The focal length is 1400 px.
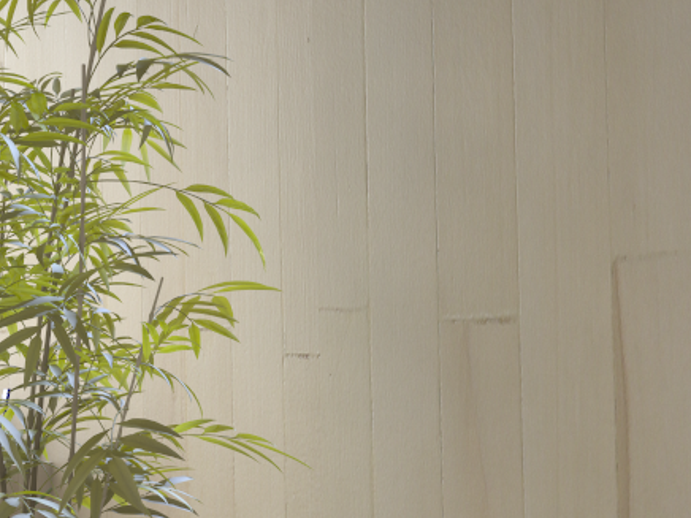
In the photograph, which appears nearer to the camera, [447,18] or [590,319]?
[590,319]

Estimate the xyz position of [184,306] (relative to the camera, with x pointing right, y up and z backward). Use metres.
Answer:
(-0.27, -0.08, -2.37)

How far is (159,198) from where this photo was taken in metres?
2.93

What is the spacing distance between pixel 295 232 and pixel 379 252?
25 centimetres

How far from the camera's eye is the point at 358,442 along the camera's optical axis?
2.34 m

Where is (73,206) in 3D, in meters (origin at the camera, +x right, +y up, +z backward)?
(-0.39, 0.08, -2.05)

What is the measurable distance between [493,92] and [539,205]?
0.65 ft

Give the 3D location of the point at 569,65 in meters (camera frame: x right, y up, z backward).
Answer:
(0.31, 0.27, -1.95)

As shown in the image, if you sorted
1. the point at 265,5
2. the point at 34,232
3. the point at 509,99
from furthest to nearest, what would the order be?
the point at 265,5 > the point at 34,232 > the point at 509,99

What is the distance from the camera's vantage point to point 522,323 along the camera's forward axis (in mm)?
2023

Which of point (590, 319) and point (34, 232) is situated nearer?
point (590, 319)

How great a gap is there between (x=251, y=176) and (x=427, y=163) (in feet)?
1.72

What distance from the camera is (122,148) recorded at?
240 centimetres

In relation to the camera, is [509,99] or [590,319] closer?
[590,319]

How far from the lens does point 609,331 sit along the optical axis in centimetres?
188

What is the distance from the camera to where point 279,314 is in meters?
2.55

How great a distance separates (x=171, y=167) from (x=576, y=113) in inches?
45.6

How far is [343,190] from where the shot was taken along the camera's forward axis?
239cm

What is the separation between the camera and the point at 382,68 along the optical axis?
2304 millimetres

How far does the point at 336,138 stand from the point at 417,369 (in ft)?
1.46

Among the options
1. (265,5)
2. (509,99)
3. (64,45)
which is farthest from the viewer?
(64,45)

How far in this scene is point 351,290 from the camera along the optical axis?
2.37 m

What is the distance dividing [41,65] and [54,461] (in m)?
0.95
